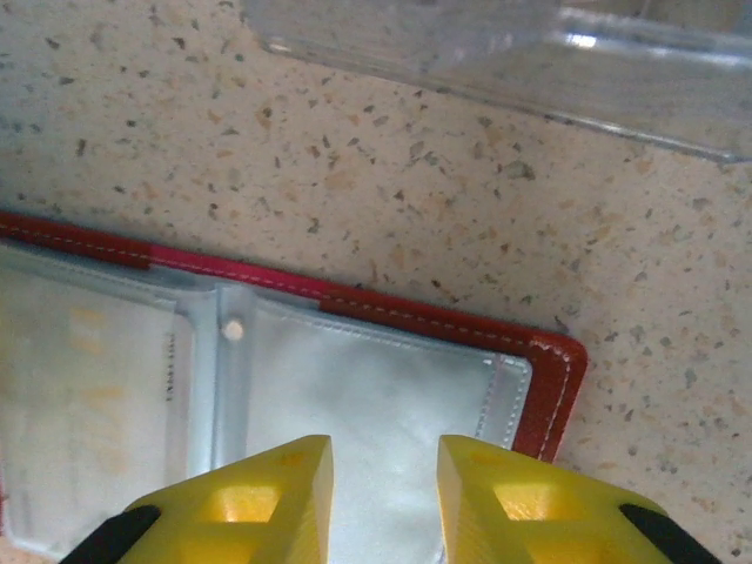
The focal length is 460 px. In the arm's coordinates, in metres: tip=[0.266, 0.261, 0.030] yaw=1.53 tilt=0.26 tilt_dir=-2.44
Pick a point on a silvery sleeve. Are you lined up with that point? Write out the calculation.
Silvery sleeve: at (376, 388)
Going straight down, the gripper lands at: (393, 424)
Gap right in the picture ≈ -0.004 m
Gap up in the picture ≈ 0.009 m
Picture right, in the arm's axes = (cos(yaw), sin(yaw)) = (cos(1.53), sin(1.53)) = (0.041, 0.999)
Picture up, in the arm's axes = (-sin(yaw), cos(yaw)) = (-0.999, 0.041)
Move = gap right × picture right + gap up × picture up = -0.004 × (0.041, 0.999) + 0.009 × (-0.999, 0.041) = (-0.009, -0.004) m
Target = tip + move = (0.266, 0.261) + (-0.009, -0.004) = (0.257, 0.257) m
Length of the move = √((-0.009)² + (-0.004)²) = 0.010 m
Lined up (within 0.02 m)? 0.010 < 0.02, so yes
